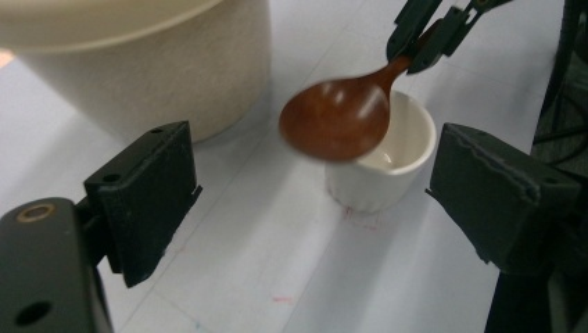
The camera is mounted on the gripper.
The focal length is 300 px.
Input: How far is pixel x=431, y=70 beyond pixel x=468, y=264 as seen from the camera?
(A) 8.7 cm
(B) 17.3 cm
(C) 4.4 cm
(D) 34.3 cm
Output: A
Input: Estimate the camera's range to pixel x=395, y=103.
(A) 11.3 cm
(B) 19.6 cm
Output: B
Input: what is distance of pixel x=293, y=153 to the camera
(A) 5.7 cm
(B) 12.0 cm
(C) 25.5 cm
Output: C
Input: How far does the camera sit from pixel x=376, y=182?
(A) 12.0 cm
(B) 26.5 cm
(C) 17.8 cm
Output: C
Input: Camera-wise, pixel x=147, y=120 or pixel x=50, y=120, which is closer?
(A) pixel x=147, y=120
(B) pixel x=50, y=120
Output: A
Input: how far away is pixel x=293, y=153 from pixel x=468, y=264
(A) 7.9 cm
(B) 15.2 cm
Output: B
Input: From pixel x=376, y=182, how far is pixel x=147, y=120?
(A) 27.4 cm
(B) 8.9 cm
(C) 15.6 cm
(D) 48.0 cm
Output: C
